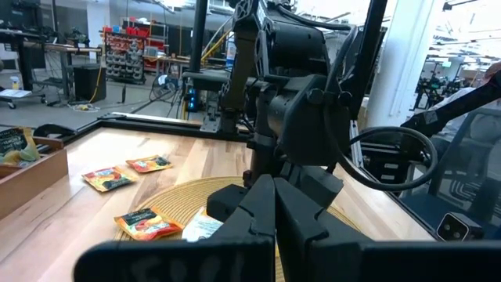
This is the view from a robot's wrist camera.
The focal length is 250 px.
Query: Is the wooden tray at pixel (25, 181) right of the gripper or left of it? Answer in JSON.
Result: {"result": "left"}
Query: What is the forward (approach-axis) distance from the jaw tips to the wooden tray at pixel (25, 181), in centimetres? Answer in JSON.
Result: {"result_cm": 22.8}
